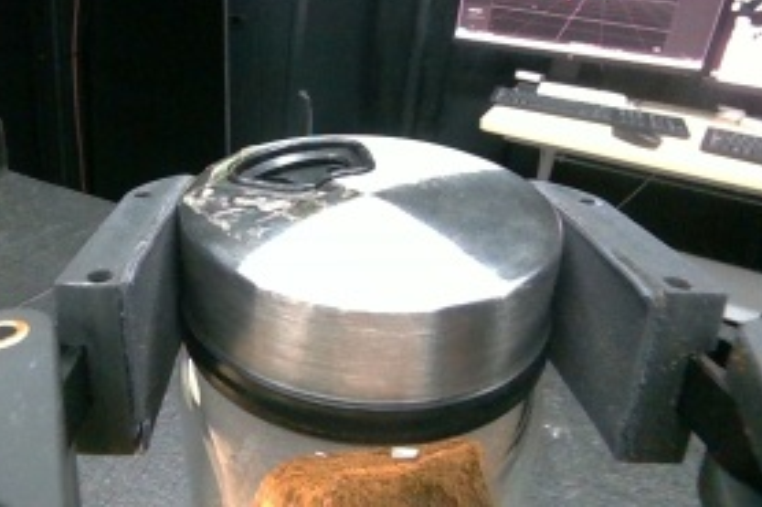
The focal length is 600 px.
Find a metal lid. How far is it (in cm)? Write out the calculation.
Pixel: (371, 250)
Endpoints: (185, 274), (555, 274)
Size in the image = 555 - 185 = 370 px
True size ~ 4.9 cm
Distance from the camera = focal length * true size / size in the image = 600 * 4.9 / 370 = 7.9 cm
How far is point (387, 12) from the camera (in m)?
1.95
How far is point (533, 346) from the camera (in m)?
0.08
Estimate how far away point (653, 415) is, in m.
0.07
